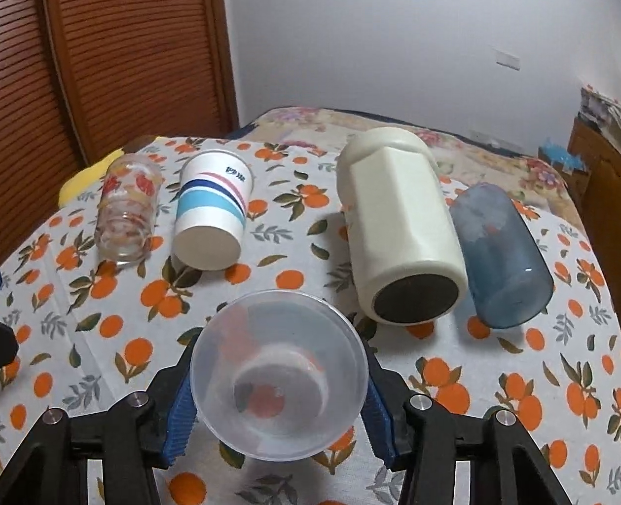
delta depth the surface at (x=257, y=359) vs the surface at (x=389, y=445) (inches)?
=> Around 1.5 inches, I think.
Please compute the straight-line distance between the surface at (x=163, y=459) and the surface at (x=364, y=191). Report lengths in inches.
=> 7.3 inches or so.
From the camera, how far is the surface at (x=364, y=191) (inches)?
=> 7.8 inches.
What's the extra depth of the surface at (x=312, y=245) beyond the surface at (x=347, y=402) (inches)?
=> I'd say 6.6 inches.
